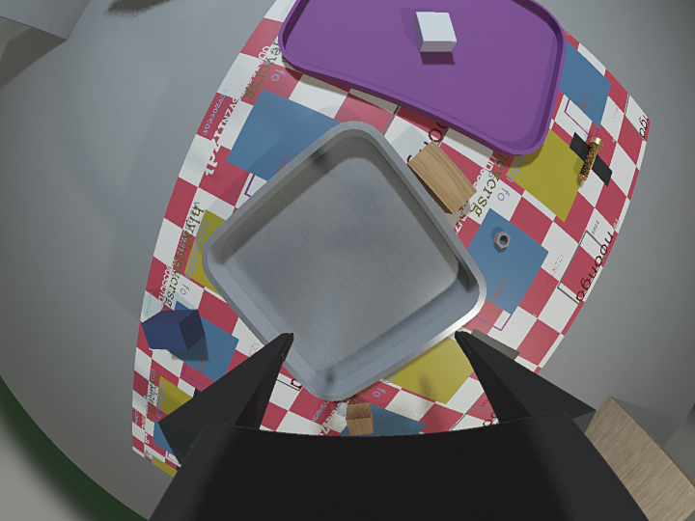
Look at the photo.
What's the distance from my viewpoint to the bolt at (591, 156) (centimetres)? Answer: 24.7
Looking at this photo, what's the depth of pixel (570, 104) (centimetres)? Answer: 24.7
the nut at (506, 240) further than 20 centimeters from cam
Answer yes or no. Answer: Yes.
